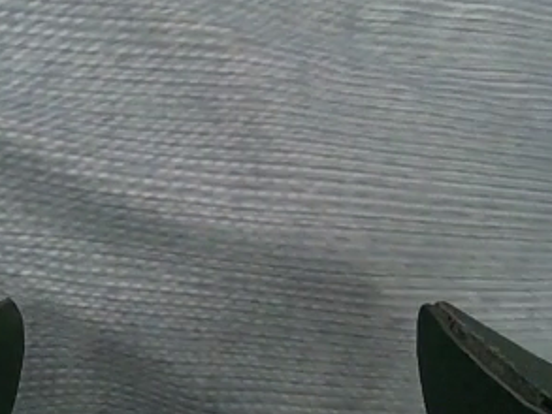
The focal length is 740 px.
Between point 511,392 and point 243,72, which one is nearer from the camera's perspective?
point 511,392

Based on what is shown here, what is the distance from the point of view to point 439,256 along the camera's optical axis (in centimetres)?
20.3

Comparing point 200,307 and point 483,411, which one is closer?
point 483,411

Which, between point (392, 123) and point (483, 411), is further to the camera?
point (392, 123)

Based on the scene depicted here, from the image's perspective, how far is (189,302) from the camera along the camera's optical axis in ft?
0.592

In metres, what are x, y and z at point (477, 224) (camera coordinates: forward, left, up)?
(0.208, -0.056, -0.005)

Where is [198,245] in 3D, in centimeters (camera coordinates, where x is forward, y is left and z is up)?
(18.1, 1.9, -1.0)

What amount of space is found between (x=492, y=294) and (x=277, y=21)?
0.095 metres

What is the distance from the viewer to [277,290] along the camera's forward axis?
0.615 ft

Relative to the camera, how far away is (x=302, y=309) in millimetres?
189

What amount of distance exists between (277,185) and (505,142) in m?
0.072

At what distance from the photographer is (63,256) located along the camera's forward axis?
6.83 inches

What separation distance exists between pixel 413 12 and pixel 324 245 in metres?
0.076

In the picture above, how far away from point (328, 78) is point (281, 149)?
0.082 ft

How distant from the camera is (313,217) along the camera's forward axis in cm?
19.2

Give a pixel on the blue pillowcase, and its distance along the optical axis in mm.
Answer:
[176, 110], 183 mm

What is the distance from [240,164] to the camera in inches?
7.36

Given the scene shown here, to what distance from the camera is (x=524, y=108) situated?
0.729ft
